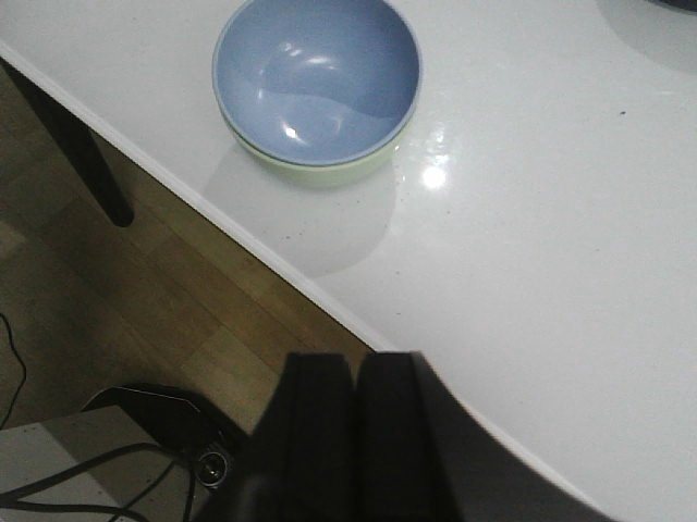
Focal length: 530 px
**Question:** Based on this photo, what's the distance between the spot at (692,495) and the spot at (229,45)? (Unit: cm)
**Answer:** 39.3 cm

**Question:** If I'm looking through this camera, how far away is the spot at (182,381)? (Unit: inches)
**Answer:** 42.7 in

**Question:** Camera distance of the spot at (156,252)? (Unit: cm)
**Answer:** 120.5 cm

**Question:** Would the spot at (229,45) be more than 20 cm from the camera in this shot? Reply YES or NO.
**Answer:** YES

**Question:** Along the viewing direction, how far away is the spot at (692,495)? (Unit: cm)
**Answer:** 30.8 cm

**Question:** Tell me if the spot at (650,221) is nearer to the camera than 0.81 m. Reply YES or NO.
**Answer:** YES

